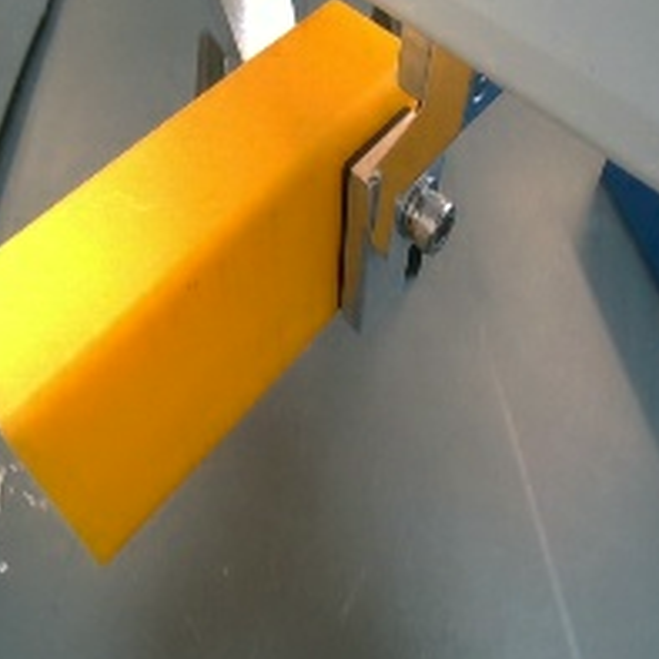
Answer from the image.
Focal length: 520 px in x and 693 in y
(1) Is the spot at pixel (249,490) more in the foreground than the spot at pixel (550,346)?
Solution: yes
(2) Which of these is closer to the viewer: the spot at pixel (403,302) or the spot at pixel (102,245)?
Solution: the spot at pixel (102,245)
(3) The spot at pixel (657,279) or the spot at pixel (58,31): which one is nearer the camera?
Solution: the spot at pixel (657,279)
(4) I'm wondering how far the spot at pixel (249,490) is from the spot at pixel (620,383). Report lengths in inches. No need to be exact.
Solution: 6 inches
